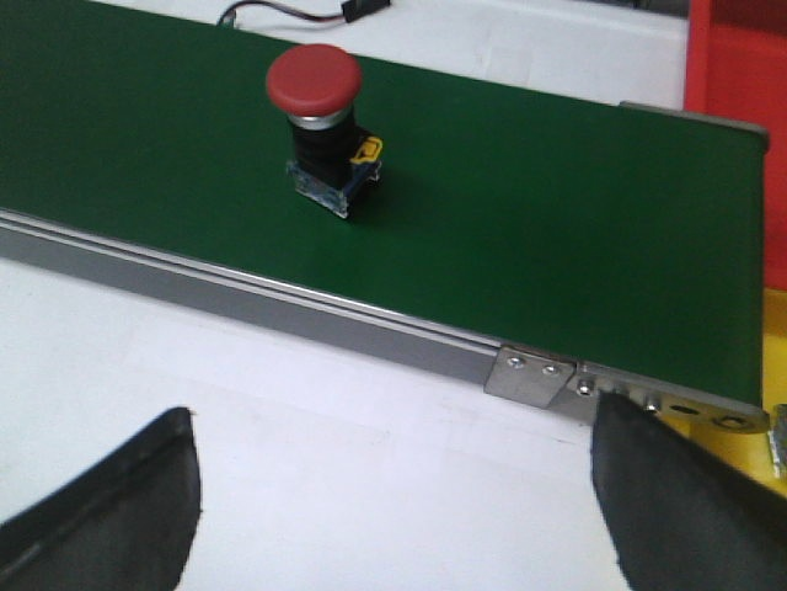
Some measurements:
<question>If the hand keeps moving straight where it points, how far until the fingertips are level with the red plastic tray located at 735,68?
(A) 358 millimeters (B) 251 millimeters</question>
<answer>A</answer>
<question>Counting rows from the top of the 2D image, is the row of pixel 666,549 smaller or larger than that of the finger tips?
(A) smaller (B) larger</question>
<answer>B</answer>
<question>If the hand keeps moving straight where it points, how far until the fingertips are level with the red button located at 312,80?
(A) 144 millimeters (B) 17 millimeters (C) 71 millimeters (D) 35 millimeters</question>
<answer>A</answer>
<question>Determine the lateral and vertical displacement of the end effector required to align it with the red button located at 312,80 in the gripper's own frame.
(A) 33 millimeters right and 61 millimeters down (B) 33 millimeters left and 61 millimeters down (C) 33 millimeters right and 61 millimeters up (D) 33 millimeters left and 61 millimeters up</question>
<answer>D</answer>
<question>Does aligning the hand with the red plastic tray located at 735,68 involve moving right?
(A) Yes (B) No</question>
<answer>A</answer>
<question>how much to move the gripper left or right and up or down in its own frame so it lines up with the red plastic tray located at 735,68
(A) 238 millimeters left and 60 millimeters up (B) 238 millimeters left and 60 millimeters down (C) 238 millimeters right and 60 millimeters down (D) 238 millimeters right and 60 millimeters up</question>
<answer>D</answer>
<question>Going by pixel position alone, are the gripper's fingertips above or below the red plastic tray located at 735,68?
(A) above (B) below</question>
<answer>B</answer>
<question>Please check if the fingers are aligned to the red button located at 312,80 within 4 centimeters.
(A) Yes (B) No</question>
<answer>B</answer>
